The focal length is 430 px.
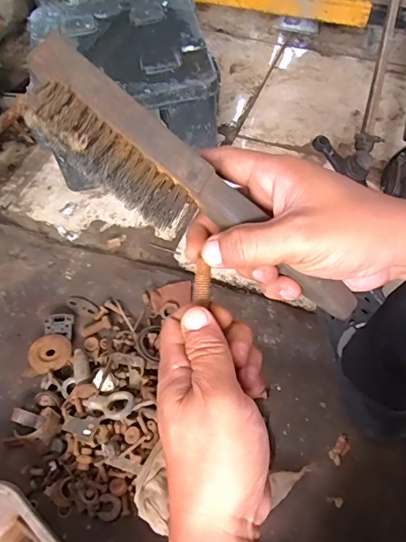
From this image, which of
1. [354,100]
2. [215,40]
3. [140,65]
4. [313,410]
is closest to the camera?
[313,410]

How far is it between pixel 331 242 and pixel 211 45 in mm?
1135

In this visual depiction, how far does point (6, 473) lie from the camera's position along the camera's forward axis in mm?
653

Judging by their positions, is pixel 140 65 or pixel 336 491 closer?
pixel 336 491

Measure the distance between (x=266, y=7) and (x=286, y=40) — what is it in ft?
0.463

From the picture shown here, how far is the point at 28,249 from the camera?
85.0cm

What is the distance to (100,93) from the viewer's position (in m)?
0.232

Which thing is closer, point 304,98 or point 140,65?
point 140,65

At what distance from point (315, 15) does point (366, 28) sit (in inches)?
5.11

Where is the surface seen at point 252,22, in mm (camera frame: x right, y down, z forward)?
(142, -712, 1221)

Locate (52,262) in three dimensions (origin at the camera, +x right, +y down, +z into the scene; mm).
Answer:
(-295, -16, 836)

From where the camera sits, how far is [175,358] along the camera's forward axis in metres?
0.242

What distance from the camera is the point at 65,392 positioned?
69.9cm

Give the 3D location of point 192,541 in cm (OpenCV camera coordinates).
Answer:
(-0.5, 12.6, 19.9)

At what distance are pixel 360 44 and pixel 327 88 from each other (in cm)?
17.9

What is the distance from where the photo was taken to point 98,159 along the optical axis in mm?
236

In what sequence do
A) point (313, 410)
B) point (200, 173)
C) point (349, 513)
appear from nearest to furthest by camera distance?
point (200, 173) → point (349, 513) → point (313, 410)

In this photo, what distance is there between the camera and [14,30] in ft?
3.975

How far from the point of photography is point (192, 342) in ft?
0.790

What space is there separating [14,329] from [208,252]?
25.28 inches

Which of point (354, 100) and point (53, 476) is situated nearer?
point (53, 476)

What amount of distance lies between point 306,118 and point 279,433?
0.743 m

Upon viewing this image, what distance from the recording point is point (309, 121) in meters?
1.036
